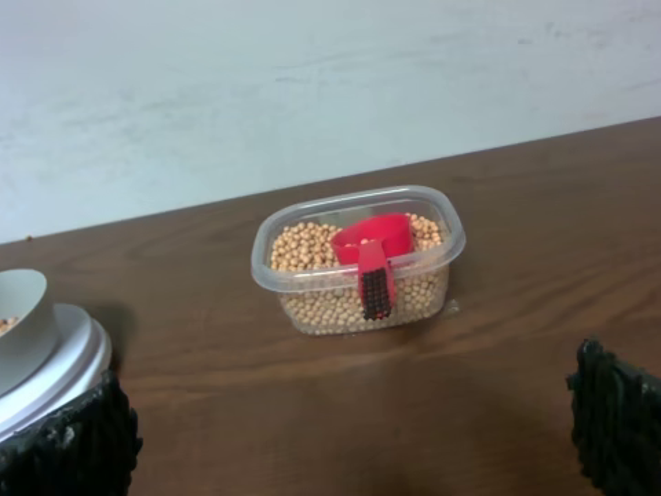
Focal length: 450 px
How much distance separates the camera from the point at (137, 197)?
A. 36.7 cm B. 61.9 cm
B
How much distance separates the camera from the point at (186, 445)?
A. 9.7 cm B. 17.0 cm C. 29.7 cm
C
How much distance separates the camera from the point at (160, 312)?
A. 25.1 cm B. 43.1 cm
B
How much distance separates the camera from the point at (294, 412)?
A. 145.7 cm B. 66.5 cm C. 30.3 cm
C
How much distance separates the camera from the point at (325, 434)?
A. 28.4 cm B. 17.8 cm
A
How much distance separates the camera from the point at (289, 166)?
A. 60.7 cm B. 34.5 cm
A
